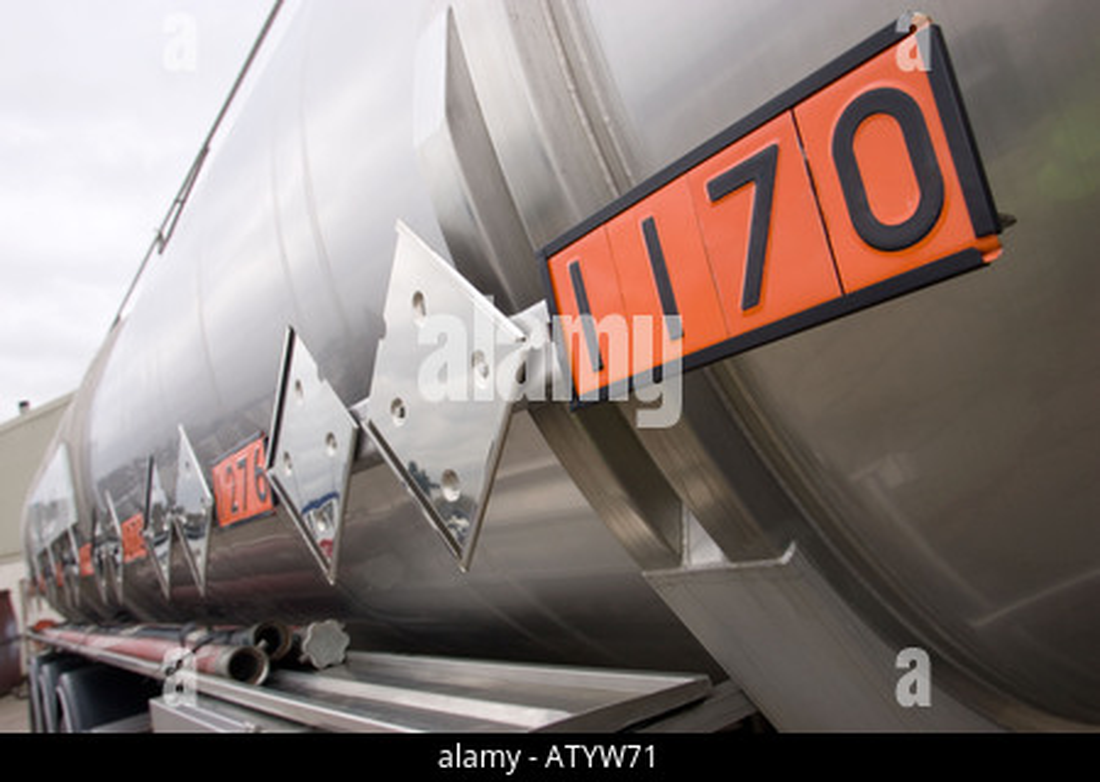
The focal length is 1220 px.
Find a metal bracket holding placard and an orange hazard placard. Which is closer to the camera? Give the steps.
Metal bracket holding placard: at (443, 389), depth ≈ 117.4 cm
Orange hazard placard: at (781, 221), depth ≈ 80.4 cm
Depths: 80.4 < 117.4
Answer: orange hazard placard
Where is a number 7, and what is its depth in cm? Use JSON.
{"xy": [761, 213], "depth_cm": 81.1}
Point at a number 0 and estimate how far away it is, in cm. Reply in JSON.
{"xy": [917, 164], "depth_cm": 73.6}
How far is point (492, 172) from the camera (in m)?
1.10
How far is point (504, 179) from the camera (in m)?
1.10
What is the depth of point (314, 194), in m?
1.49
